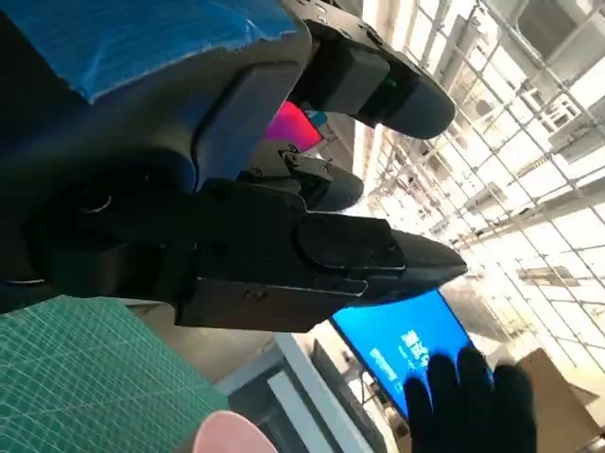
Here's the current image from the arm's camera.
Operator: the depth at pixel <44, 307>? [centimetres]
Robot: 33.5 centimetres
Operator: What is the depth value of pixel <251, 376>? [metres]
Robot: 1.198 metres
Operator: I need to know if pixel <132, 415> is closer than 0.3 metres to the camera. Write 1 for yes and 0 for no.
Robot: 0
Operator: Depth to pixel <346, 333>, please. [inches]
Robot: 44.7 inches
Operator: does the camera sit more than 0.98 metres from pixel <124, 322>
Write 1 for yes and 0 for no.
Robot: 0
